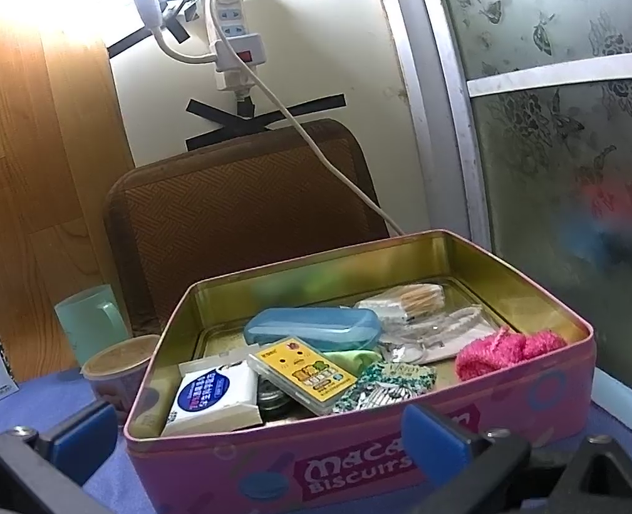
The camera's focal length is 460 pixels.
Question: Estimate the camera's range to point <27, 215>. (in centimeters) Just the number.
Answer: 54.4

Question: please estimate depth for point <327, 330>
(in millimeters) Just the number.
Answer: 394

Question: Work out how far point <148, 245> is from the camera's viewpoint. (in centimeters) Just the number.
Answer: 56.8

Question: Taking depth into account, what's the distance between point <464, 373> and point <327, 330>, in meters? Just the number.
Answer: 0.130

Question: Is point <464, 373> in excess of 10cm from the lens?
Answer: yes

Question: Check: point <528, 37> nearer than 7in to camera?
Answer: no

